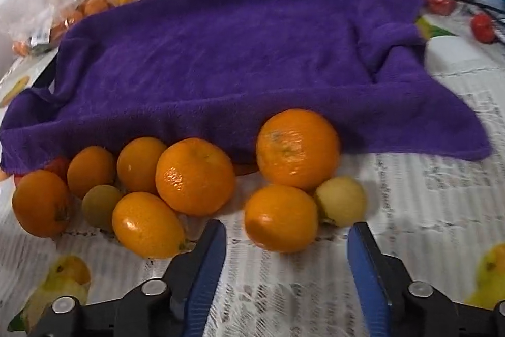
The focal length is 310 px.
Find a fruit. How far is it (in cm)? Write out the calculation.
Position in the image: (194, 177)
Edges: (165, 149), (224, 205)
Size in the image = sqrt((224 - 165)**2 + (205 - 149)**2) = 81 px
Real size ~ 4.1 cm
Depth = focal length * real size / size in the image = 310 * 4.1 / 81 = 15.7 cm
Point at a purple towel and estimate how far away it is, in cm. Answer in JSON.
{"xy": [229, 62], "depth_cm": 24.4}
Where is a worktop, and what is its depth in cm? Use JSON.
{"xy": [458, 210], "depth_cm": 14.4}
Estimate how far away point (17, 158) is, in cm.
18.9
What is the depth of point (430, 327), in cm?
6.1
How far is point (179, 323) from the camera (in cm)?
6.8
